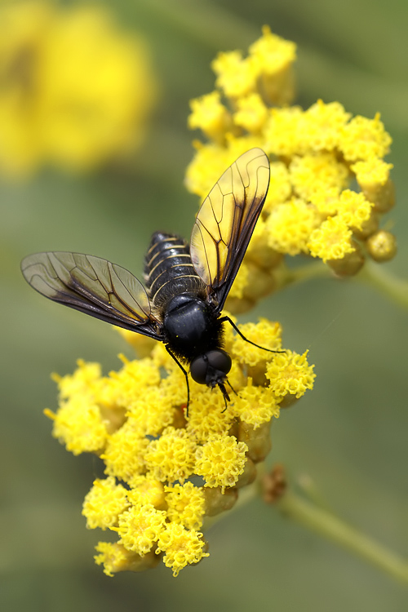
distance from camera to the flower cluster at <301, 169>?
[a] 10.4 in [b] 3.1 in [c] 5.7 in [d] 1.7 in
b
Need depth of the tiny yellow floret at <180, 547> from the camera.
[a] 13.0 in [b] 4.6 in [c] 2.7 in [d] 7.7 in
c
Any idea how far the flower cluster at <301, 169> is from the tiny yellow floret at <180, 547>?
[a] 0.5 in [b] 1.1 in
b
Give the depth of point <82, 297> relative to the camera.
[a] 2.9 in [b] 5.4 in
a
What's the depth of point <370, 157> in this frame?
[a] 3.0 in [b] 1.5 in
a
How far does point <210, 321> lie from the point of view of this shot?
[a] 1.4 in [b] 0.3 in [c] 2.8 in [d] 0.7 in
c
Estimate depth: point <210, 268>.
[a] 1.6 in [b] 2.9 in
b
